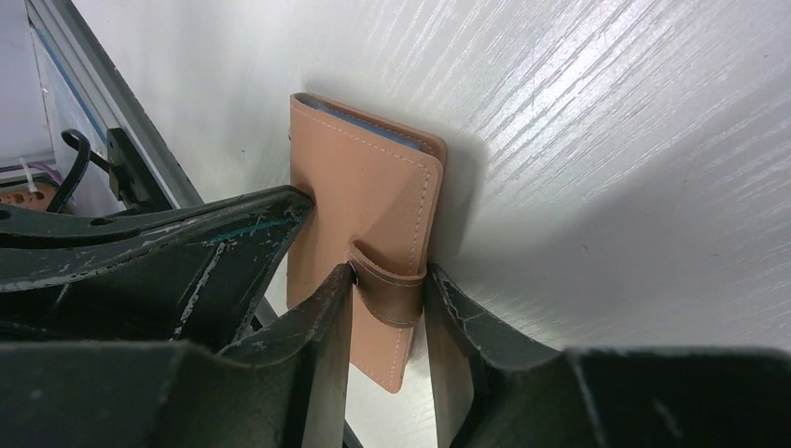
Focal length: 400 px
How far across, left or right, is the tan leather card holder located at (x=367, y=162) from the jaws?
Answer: left by 0.007 meters
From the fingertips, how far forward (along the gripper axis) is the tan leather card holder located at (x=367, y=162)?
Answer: 0.022 meters
